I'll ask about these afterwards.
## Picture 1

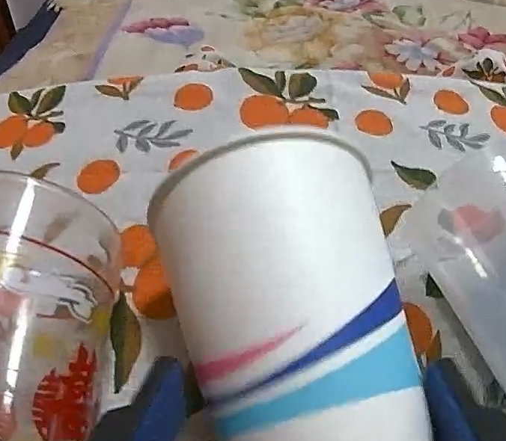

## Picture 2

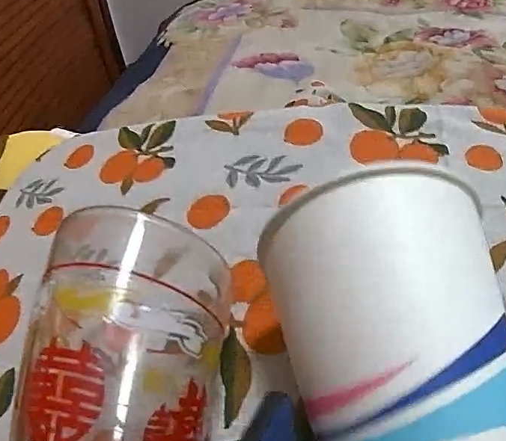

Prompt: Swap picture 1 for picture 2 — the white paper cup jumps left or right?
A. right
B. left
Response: A.

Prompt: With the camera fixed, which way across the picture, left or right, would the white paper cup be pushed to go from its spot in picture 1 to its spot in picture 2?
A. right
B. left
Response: A.

